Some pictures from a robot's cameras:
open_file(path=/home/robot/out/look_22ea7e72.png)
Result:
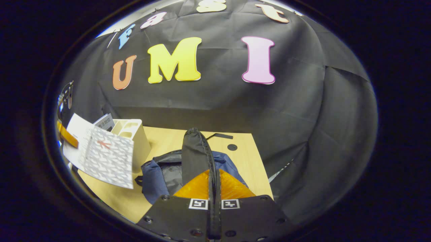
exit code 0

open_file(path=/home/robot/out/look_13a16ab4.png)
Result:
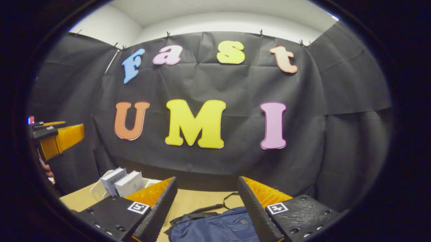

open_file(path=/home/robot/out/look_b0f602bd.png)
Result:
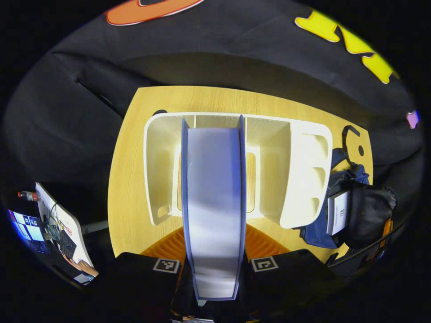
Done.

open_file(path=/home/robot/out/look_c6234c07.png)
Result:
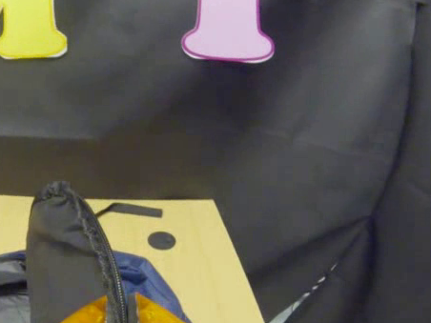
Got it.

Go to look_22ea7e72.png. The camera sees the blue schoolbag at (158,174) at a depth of 38.6 cm.
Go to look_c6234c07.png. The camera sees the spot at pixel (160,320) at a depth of 10.8 cm.
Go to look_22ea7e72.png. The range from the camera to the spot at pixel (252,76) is 46.6 cm.
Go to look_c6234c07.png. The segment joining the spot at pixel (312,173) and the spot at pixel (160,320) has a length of 65.1 cm.
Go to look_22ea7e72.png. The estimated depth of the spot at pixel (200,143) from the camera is 18.4 cm.
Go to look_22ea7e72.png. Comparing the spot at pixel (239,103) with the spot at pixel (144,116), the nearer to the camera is the spot at pixel (239,103).
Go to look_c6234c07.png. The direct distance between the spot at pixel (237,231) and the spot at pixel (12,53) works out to 67.8 cm.
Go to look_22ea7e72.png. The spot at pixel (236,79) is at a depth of 48.9 cm.
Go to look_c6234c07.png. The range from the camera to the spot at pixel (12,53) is 47.7 cm.
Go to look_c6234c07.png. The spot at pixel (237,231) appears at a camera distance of 76.9 cm.
